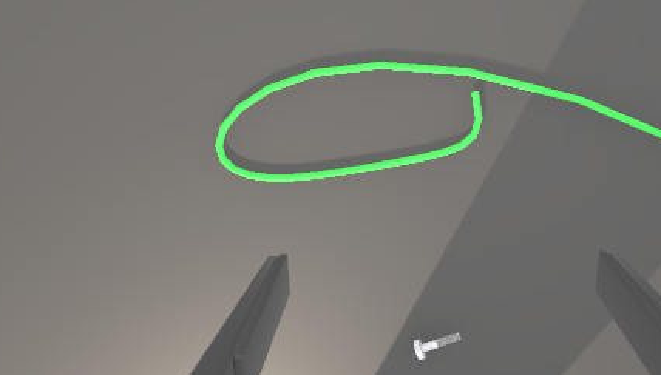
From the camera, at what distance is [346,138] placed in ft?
0.840

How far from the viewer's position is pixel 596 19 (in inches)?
8.87

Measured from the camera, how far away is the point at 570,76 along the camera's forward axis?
23.4 centimetres

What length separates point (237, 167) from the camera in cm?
26.5

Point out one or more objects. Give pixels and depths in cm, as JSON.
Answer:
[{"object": "bolt", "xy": [433, 344], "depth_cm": 27.8}]

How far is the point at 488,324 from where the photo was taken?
27.8 centimetres

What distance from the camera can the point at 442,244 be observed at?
26.7 centimetres

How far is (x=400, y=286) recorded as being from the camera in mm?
277

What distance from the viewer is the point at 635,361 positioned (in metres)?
0.275
